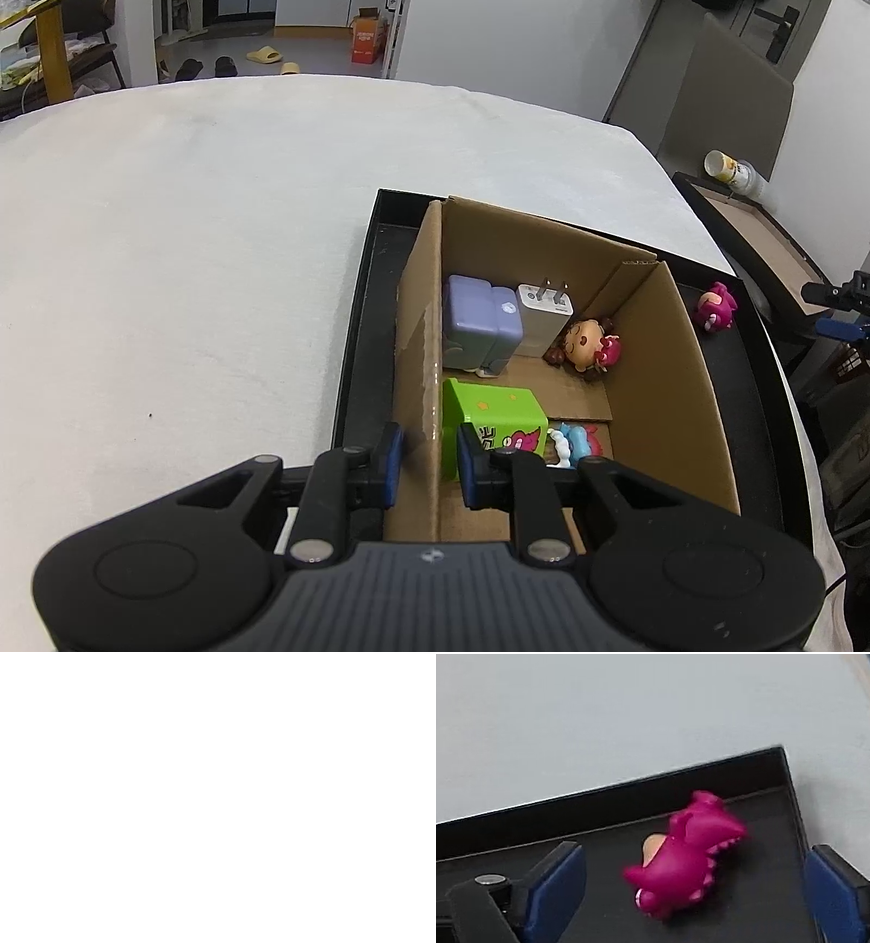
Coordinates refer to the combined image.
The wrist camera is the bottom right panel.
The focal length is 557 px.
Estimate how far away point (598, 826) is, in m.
0.313
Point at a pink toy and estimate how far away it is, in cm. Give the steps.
Pixel: (689, 855)
Opposite edges: (641, 910), (728, 811)
Apparent size = sqrt((728 - 641)^2 + (910 - 811)^2) = 132 px
Physical size ≈ 6.4 cm
Distance from the camera = focal length * physical size / apparent size = 557 * 6.4 / 132 = 27.0 cm
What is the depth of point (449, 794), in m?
0.391
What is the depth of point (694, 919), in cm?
26.4
